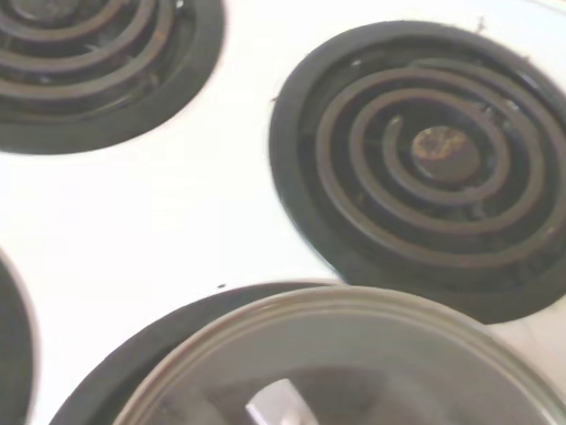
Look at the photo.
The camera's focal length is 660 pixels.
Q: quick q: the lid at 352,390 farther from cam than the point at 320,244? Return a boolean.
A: false
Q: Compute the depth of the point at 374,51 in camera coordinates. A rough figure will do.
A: Somewhere near 38 cm.
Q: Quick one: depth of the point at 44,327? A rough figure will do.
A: 30 cm from the camera.
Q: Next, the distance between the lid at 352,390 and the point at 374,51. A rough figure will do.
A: My estimate is 21 cm.
